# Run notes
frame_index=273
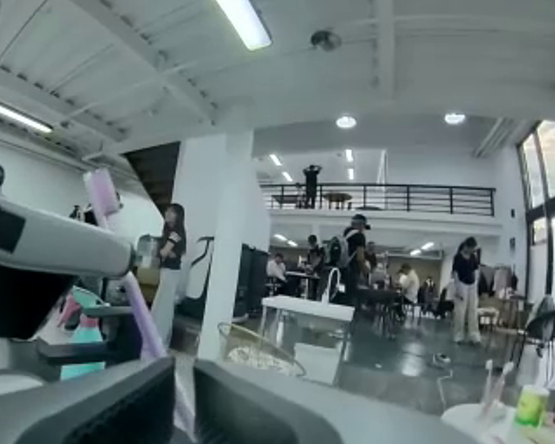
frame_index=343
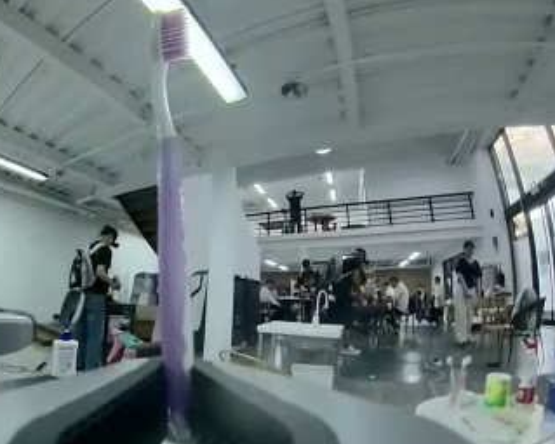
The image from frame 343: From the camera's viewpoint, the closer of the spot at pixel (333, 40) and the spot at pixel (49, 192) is the spot at pixel (333, 40).
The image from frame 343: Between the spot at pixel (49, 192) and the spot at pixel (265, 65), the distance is 402 centimetres.
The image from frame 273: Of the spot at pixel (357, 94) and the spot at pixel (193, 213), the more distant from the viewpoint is the spot at pixel (193, 213).
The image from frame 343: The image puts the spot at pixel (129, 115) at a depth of 207 centimetres.
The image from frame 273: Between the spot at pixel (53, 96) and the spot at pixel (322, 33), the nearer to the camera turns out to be the spot at pixel (322, 33).
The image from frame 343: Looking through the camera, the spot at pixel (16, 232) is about 287 centimetres away.
